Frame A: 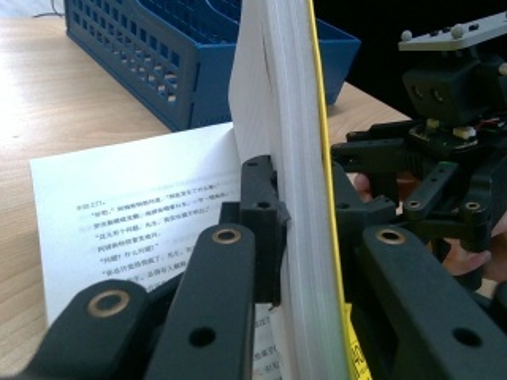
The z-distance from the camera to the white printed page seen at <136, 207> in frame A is nineteen centimetres.
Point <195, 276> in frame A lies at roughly six centimetres from the camera.
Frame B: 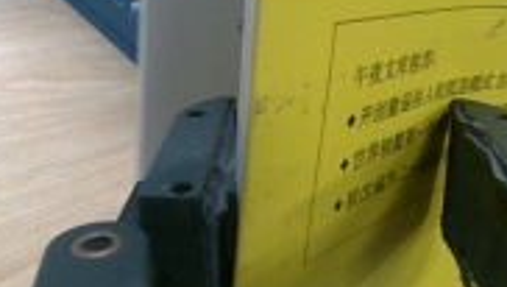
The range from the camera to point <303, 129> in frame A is nine centimetres.
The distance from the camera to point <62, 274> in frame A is seventeen centimetres.
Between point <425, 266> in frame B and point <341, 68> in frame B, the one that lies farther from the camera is point <425, 266> in frame B.
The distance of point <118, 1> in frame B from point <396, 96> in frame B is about twenty-seven centimetres.
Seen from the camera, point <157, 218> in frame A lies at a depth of eighteen centimetres.
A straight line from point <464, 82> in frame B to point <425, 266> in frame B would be four centimetres long.
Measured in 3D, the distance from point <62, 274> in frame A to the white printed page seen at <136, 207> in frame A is five centimetres.
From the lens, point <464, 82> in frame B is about ten centimetres away.
